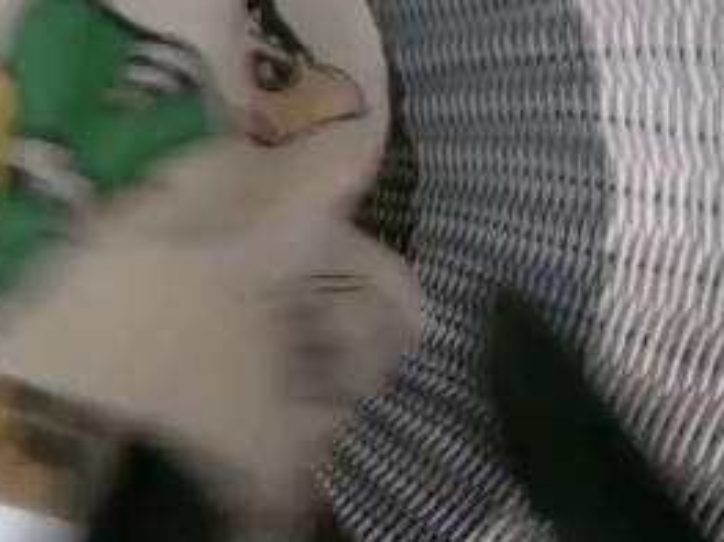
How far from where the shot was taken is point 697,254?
1.407ft

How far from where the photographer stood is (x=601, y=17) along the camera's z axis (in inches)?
16.37

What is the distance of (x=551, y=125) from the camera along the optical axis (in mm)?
474

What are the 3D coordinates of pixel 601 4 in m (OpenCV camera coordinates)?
(0.104, -0.118, 0.412)

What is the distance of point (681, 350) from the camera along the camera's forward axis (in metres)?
0.436

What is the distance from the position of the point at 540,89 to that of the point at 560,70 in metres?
0.018

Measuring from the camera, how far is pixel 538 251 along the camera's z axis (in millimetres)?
505

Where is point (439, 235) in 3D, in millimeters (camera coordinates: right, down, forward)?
(46, -21, 564)

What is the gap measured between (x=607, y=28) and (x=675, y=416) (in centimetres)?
18.2

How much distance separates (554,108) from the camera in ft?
1.532

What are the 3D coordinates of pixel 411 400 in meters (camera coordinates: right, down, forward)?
(0.029, 0.080, 0.548)

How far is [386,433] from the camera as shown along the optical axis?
545 millimetres

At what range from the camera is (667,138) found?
16.55 inches

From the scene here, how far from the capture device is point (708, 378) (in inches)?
16.68
